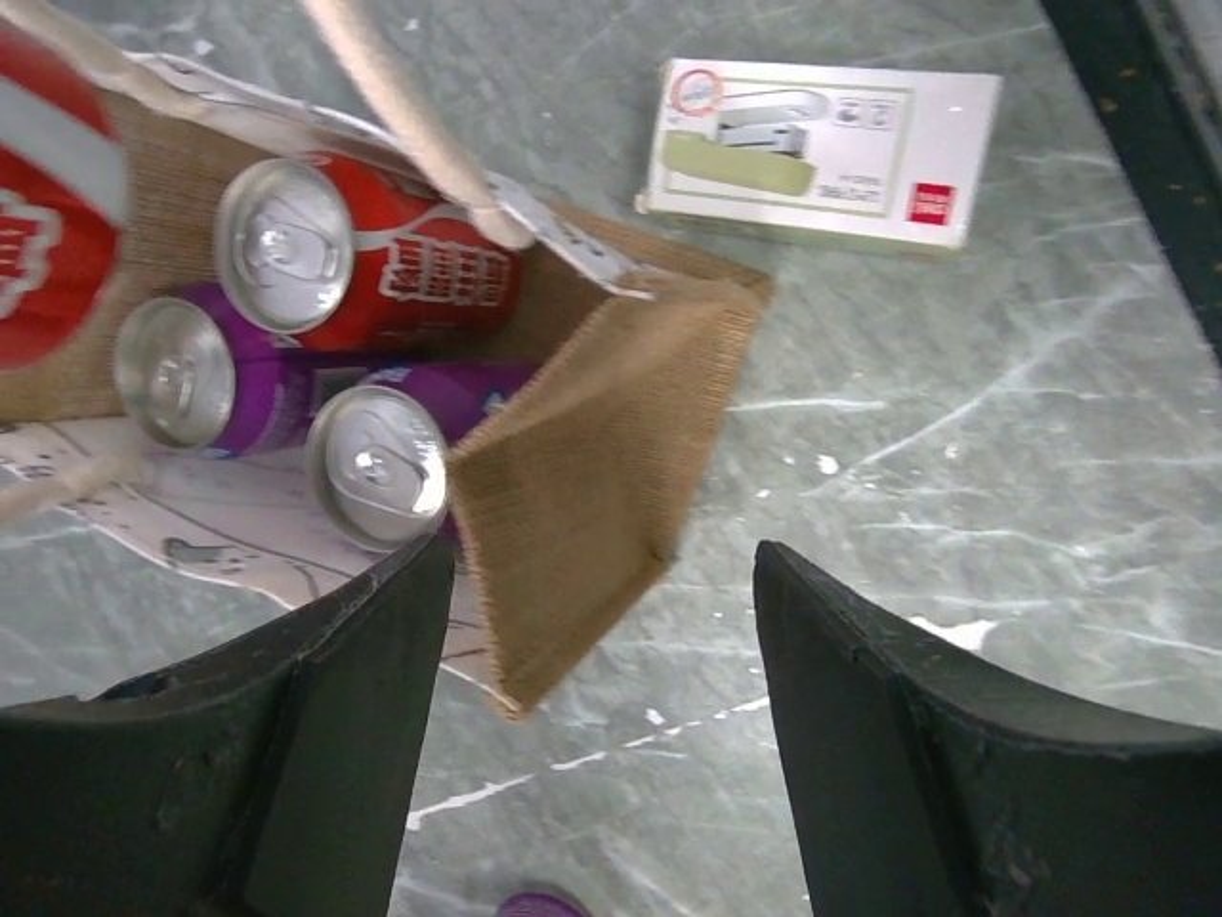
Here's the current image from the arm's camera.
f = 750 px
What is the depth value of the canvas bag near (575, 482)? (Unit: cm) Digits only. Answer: 23.5
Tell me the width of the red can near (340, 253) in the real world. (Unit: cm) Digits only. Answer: 5.9
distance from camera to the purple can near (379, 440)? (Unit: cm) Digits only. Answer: 23.7
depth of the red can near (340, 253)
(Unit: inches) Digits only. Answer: 9.1
